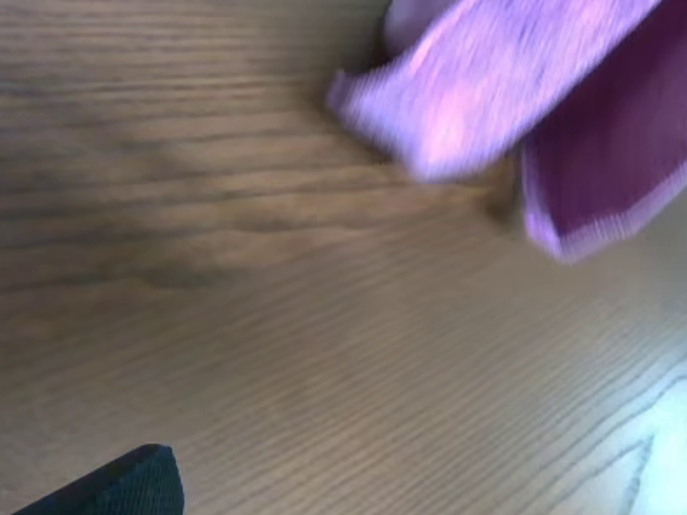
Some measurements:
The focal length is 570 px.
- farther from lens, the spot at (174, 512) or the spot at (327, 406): spot at (327, 406)
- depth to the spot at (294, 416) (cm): 23.3
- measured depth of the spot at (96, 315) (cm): 21.6
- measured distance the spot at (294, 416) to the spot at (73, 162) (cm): 12.9
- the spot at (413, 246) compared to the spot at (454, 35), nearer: spot at (454, 35)
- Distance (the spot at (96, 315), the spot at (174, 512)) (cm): 13.1
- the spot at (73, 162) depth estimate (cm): 23.2
